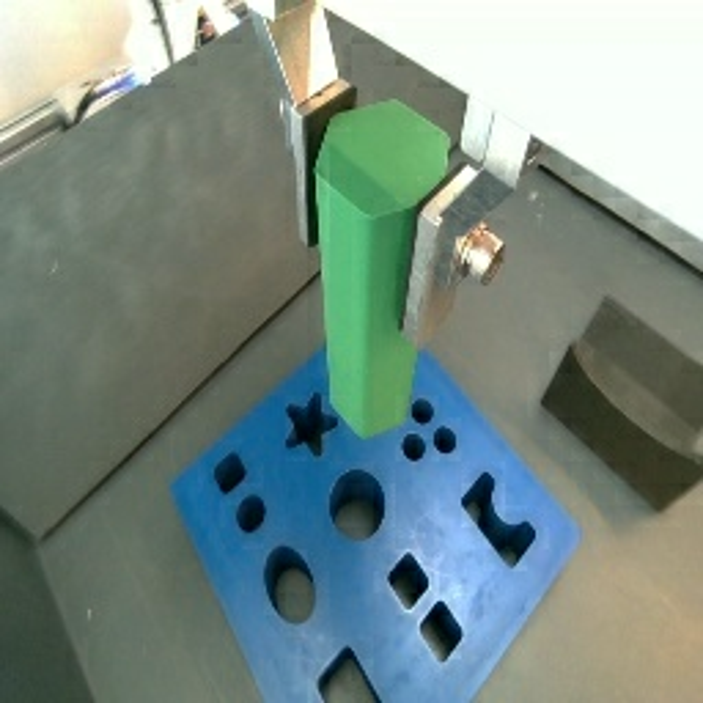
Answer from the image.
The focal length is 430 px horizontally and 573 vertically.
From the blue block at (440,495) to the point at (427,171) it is 25 centimeters.
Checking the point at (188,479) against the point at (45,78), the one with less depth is the point at (188,479).
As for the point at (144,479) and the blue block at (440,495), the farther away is the point at (144,479).
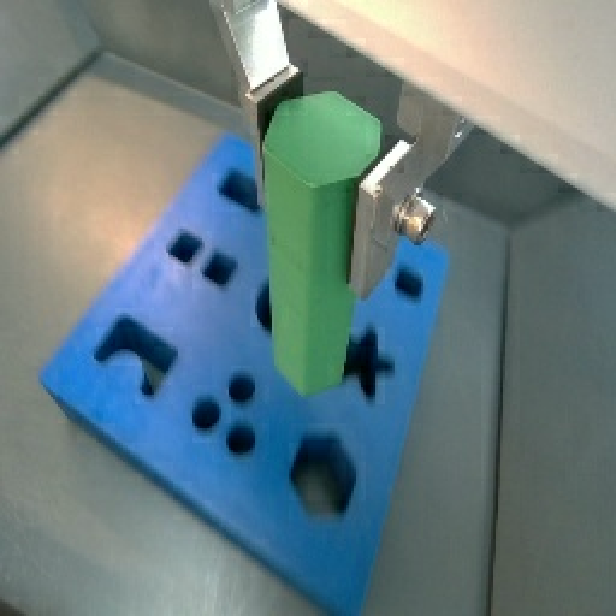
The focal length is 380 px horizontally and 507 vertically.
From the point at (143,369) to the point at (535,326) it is 33 centimeters.
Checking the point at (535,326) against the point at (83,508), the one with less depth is the point at (83,508).
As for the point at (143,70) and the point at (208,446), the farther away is the point at (143,70).
